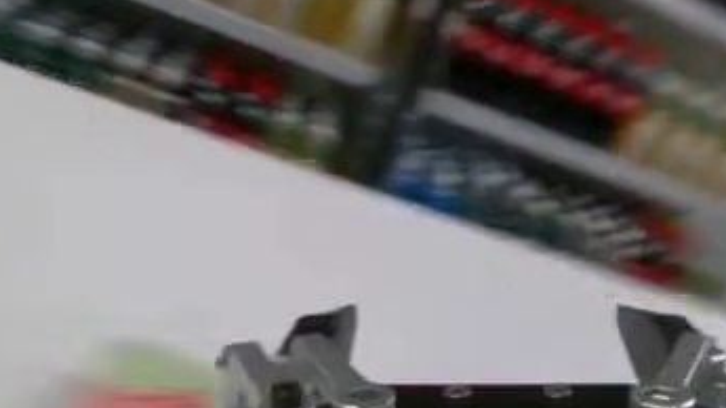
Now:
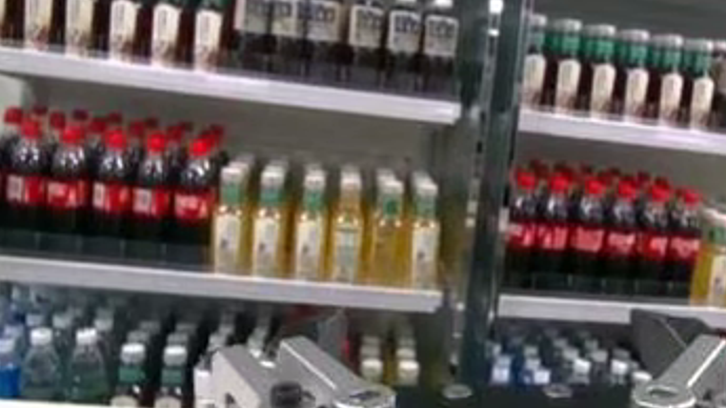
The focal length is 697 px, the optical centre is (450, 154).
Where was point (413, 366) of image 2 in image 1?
[333, 135]
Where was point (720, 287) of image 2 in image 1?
[643, 147]
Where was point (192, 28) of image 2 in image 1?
out of view
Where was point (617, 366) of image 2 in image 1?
[518, 189]
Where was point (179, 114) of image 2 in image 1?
out of view
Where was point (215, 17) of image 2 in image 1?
out of view
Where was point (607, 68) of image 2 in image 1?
out of view
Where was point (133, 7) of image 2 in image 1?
out of view
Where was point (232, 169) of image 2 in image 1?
out of view
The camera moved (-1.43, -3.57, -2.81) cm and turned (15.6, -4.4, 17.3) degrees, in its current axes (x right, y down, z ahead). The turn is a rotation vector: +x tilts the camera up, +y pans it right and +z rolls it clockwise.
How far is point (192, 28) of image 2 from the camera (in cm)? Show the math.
Match in image 1: out of view, so can't triangulate
Estimated depth ≈ 126.8 cm
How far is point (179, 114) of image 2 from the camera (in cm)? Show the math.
Match in image 1: out of view, so can't triangulate
Estimated depth ≈ 150.4 cm
